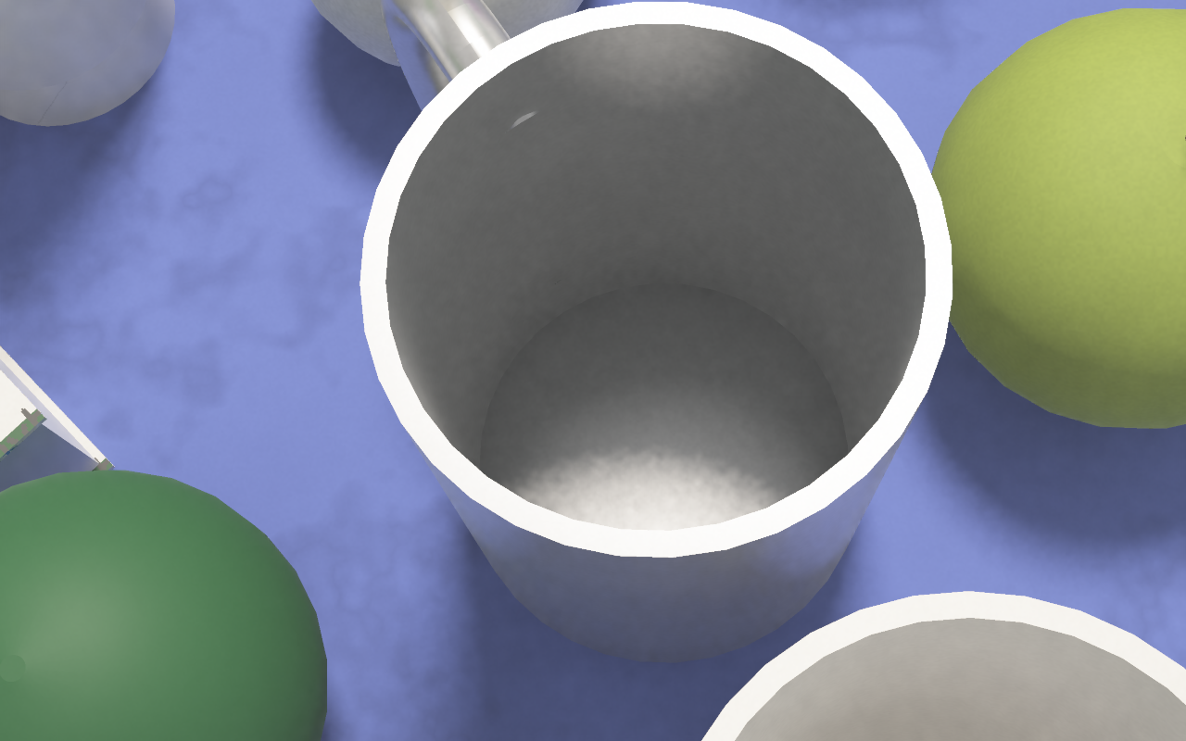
The spot at (x=1, y=584) is how far from the mug seen at (x=651, y=308), in millimeters?
Answer:
120 mm
Which is closer: the mug seen at (x=651, y=308), the spot at (x=1, y=584)?
Answer:
the spot at (x=1, y=584)
What's the z-distance of the spot at (x=113, y=683) from the camera, in millimeters?
Answer:
213 mm
What's the camera depth reading for the spot at (x=587, y=11), in millimeters?
Answer:
201 mm
